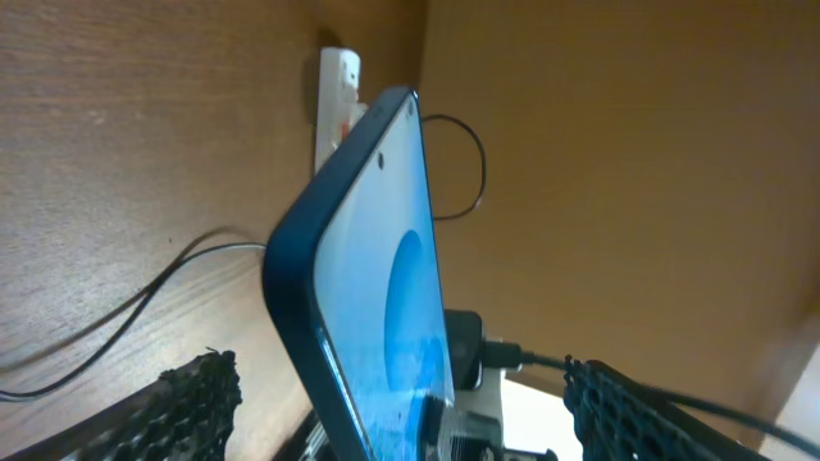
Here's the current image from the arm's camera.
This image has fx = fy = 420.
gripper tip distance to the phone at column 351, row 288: 3.6cm
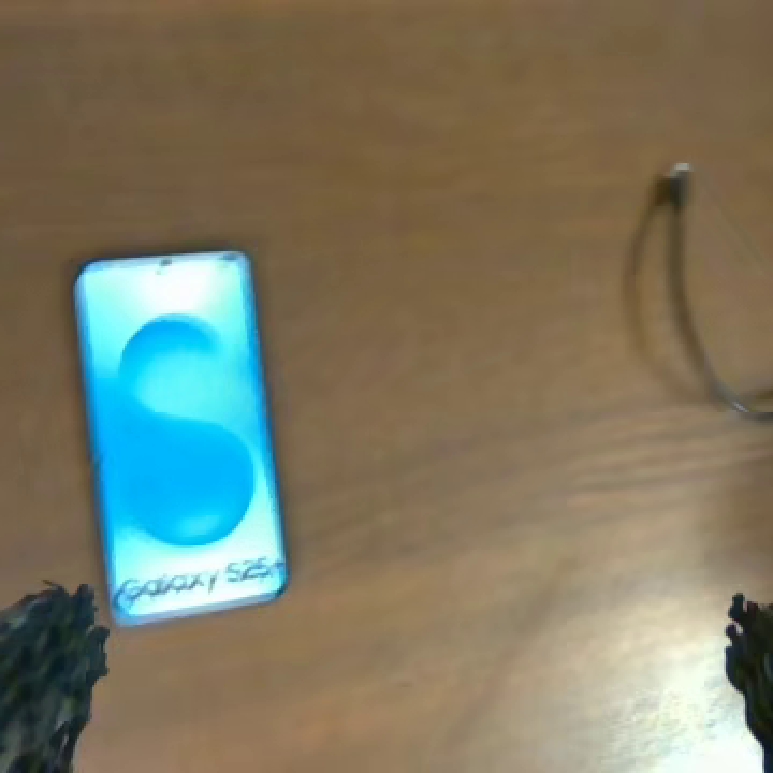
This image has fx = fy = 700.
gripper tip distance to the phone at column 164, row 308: 25.8cm
